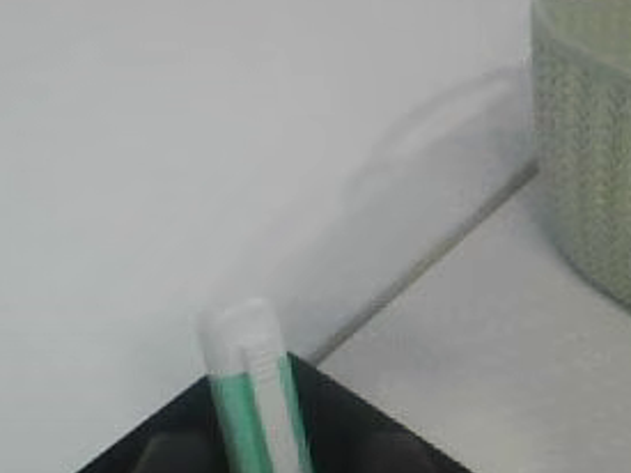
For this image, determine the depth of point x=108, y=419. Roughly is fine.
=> 13 inches
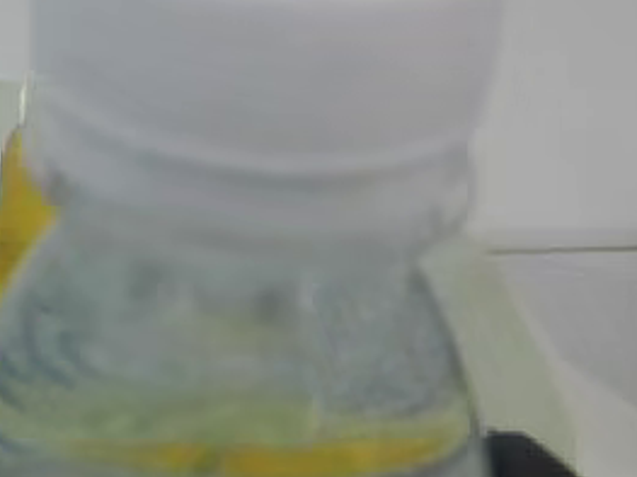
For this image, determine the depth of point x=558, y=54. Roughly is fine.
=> 23 inches
